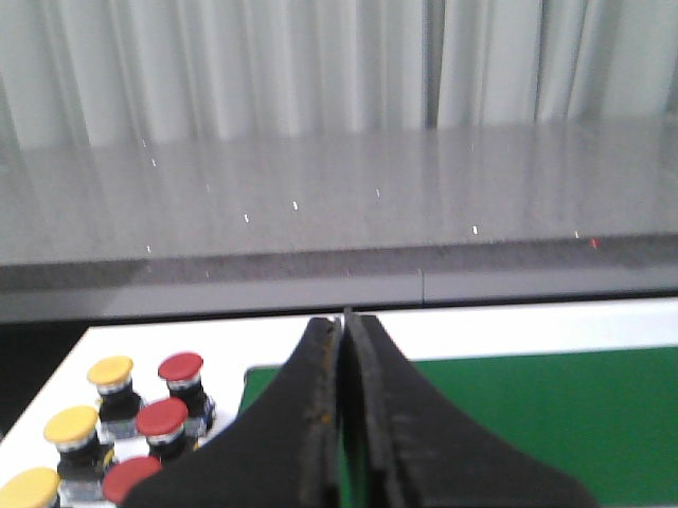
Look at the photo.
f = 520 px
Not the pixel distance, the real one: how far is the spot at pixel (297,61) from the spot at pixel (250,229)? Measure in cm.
around 54.8 cm
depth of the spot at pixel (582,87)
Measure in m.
around 1.104 m
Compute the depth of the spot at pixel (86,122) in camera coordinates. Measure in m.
around 1.120 m
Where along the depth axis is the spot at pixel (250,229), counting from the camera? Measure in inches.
around 26.3 in
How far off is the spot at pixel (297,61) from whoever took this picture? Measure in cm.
around 108.8 cm
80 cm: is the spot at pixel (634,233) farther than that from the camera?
no
